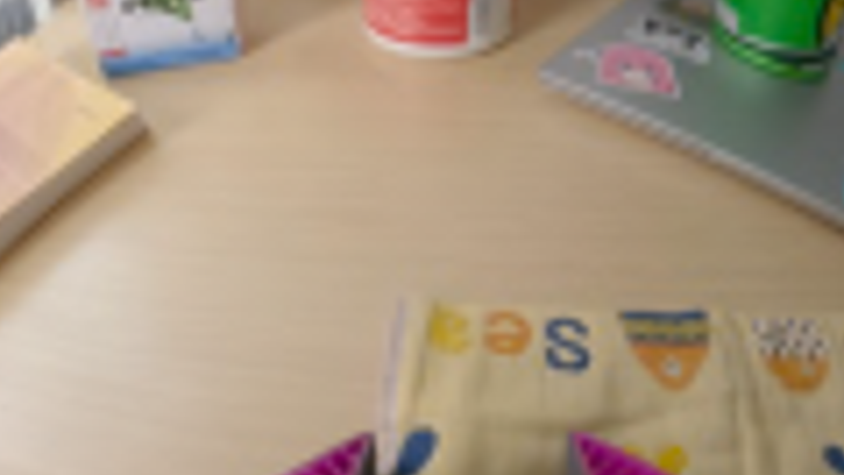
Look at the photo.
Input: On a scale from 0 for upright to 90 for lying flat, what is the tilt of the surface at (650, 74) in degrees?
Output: Roughly 89°.
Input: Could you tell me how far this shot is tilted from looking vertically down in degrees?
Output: Roughly 43°.
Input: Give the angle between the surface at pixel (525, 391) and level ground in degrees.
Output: Roughly 5°.
